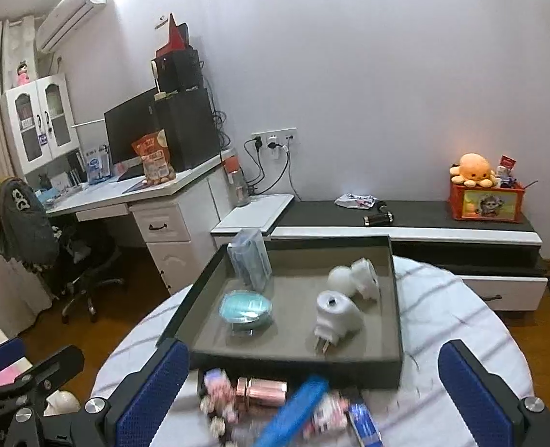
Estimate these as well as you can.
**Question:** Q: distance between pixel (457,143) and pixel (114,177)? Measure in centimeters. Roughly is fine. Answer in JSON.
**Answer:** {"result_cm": 212}

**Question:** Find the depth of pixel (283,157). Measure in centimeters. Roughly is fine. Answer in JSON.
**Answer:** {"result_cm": 150}

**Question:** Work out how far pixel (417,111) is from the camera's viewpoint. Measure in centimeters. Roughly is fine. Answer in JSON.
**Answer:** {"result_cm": 117}

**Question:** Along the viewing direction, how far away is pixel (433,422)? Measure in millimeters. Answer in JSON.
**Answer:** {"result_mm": 205}

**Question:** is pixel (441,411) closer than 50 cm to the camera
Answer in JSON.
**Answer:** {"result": true}

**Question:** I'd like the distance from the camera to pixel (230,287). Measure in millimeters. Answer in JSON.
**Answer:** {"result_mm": 481}

